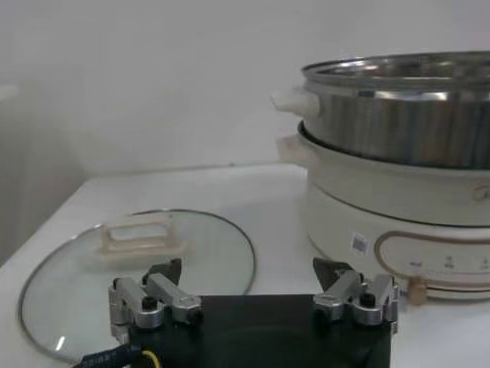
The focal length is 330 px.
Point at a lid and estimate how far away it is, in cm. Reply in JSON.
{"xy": [62, 308], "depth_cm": 36.0}
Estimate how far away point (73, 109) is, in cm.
66.4
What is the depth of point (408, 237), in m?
0.309
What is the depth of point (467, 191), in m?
0.274
